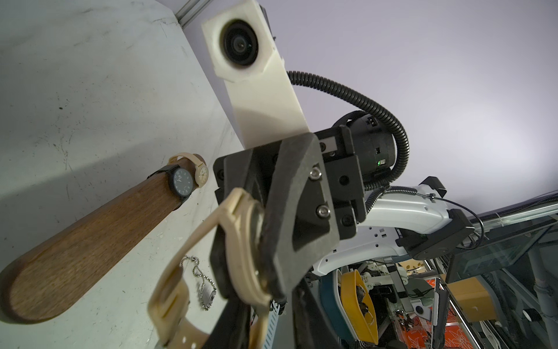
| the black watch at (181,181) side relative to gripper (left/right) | Left |
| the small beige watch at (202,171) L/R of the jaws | Left |
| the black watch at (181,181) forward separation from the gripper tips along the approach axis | 0.18 meters |
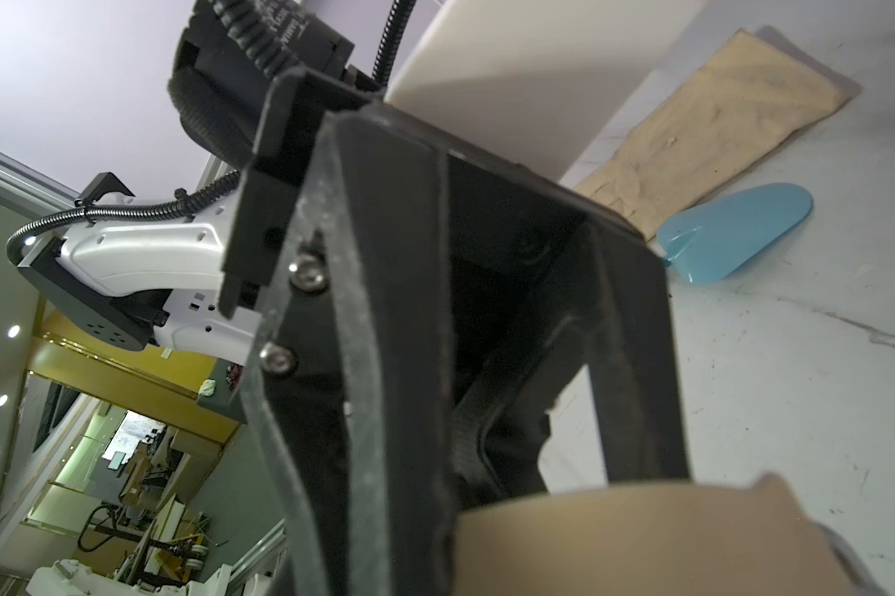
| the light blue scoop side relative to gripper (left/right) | Right |
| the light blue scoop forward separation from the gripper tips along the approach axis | 0.22 meters |
